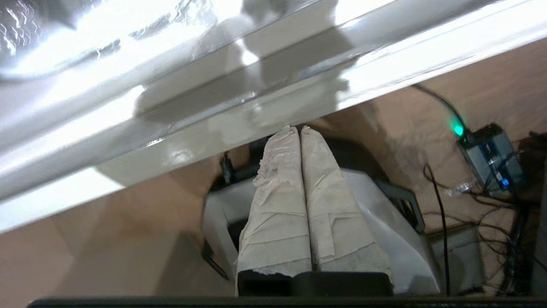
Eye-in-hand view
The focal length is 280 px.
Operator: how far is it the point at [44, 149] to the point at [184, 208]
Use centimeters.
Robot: 66.4 centimeters
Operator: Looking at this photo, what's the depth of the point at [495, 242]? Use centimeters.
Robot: 88.1 centimeters
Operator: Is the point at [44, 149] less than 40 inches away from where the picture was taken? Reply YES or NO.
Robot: YES
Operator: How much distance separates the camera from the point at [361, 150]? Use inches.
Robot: 29.1 inches
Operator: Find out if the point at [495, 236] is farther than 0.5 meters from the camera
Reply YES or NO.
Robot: YES
